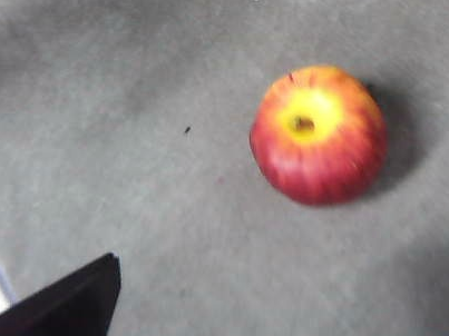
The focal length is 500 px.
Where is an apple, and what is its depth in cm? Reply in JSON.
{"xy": [319, 131], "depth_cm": 24.5}
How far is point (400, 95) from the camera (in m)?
0.305
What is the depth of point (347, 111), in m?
0.243
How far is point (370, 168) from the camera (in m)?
0.250
